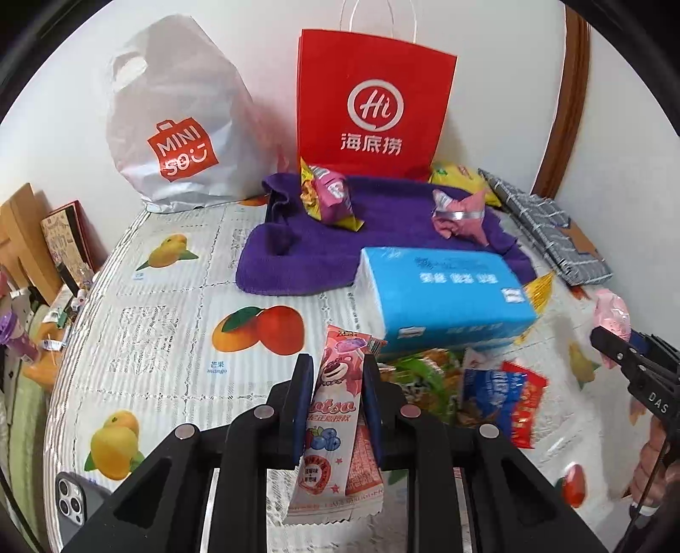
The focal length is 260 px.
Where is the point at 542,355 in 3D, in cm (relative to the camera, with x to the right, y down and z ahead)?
(23.0, 6.6, 21.8)

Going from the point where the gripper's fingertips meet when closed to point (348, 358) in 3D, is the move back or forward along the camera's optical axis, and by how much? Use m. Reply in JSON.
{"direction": "back", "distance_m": 0.021}

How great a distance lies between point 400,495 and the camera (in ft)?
0.430

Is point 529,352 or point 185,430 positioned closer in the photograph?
point 185,430

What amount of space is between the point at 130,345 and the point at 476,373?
0.305 metres

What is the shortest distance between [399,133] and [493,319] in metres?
0.312

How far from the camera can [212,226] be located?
31.6cm

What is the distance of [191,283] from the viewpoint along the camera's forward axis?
247 mm

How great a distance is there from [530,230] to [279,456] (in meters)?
0.519

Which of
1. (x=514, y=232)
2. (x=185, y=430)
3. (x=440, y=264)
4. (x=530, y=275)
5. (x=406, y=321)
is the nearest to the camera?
(x=185, y=430)

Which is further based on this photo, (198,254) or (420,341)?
(198,254)

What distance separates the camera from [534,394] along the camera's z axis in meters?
0.151

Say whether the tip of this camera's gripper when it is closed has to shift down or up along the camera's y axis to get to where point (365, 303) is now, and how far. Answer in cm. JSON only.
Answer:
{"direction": "up", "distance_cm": 2.8}

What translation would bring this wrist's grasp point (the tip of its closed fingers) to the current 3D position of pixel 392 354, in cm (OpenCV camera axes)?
(4.2, 0.9, 5.7)

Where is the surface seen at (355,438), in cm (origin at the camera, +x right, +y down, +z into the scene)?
(0.7, 5.1, 8.3)

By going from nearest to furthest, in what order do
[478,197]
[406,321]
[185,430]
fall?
[185,430]
[406,321]
[478,197]

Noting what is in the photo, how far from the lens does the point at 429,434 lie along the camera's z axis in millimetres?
63

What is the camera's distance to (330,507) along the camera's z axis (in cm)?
6.7

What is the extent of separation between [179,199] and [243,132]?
0.467 ft

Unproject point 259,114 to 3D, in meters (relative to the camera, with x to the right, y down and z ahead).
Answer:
(-0.117, -0.278, 0.318)

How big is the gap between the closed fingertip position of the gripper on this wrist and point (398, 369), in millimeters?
58

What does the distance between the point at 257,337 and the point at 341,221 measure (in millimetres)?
177

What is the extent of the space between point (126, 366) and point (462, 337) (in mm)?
289

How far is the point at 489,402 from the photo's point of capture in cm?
15.0

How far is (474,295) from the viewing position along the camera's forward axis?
18.6cm

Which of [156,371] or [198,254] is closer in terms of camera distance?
[156,371]

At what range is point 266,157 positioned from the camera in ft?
1.131
